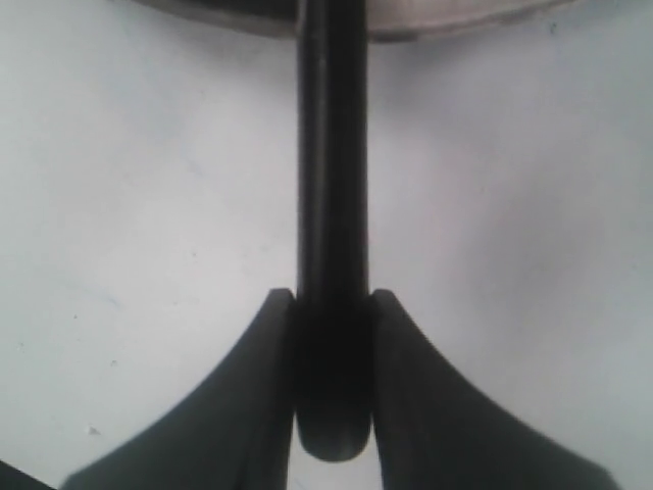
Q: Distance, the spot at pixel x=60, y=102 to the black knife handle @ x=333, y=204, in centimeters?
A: 8 cm
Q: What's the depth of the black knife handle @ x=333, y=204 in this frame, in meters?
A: 0.10 m
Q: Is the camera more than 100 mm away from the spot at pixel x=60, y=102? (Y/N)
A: Y
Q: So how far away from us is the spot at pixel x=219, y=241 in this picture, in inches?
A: 6 in
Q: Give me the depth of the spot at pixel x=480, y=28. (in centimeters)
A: 12 cm
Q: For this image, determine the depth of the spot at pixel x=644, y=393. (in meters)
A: 0.15 m
